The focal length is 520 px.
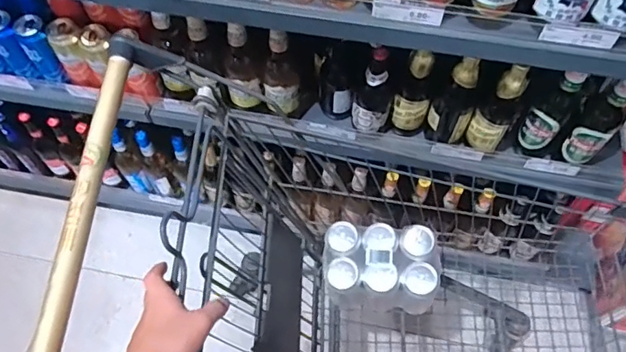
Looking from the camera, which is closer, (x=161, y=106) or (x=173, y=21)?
(x=173, y=21)

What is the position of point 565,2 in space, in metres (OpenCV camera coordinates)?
(0.345, -0.236, 0.708)

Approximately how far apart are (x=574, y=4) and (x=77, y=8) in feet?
3.022

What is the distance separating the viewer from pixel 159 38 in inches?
39.44

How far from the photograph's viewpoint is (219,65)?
3.331ft

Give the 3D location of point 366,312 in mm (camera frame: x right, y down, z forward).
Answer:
(108, 274, 1041)

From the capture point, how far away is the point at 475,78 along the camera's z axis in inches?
36.12

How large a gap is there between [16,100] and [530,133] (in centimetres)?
118.7

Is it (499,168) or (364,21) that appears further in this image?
(499,168)

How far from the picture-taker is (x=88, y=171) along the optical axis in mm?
560

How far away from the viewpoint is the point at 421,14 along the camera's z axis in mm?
761

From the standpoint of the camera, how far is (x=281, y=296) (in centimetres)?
80.1

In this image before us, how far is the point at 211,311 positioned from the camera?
20.32 inches

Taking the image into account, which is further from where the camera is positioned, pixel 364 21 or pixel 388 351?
pixel 388 351

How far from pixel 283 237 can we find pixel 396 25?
0.380 meters

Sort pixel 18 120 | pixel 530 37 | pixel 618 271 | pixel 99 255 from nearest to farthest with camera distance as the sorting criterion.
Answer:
pixel 530 37
pixel 618 271
pixel 18 120
pixel 99 255

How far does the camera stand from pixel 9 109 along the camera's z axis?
1366mm

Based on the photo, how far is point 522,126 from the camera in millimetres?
1037

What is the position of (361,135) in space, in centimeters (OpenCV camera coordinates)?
(10.1, -8.4, 108.6)

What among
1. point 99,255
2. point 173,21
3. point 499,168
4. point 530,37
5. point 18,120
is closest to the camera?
point 530,37

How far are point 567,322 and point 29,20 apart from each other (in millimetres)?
1227

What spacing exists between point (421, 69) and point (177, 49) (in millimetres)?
473

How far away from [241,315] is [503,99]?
59.4cm
